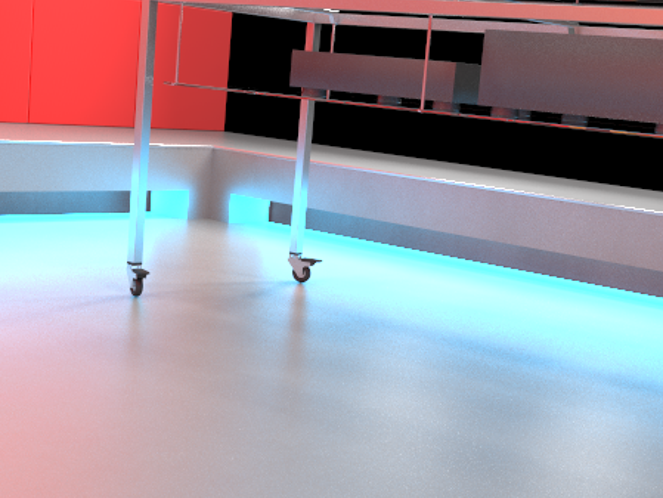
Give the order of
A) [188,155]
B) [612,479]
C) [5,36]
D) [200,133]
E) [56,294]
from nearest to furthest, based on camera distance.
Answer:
[612,479] < [56,294] < [188,155] < [5,36] < [200,133]

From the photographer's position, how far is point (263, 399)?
212 cm

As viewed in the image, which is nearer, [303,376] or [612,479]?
[612,479]

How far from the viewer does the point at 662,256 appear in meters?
3.42

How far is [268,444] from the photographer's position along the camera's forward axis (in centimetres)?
187

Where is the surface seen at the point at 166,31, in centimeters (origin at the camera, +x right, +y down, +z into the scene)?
(-66, -87, 535)

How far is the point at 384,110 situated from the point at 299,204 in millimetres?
1812

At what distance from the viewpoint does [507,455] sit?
1.91 metres

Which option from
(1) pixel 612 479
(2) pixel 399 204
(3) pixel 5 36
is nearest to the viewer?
(1) pixel 612 479

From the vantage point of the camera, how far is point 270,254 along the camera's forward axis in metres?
3.82

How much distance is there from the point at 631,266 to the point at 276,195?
1241 mm

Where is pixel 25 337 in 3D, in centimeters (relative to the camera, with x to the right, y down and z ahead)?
(-56, 16, 244)

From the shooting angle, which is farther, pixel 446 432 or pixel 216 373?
pixel 216 373

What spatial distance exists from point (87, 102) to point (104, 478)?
3619mm

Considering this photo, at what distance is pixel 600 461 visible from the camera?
1916mm

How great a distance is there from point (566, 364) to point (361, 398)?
1.96 ft

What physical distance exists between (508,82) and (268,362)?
2.25 feet

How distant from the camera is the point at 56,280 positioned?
10.1ft

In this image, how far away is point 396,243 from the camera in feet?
14.0

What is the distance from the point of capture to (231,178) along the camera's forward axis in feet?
14.7

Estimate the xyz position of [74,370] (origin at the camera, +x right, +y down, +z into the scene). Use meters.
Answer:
(-0.43, 0.20, 2.22)

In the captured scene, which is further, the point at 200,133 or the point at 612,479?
the point at 200,133

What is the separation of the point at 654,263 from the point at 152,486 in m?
2.11
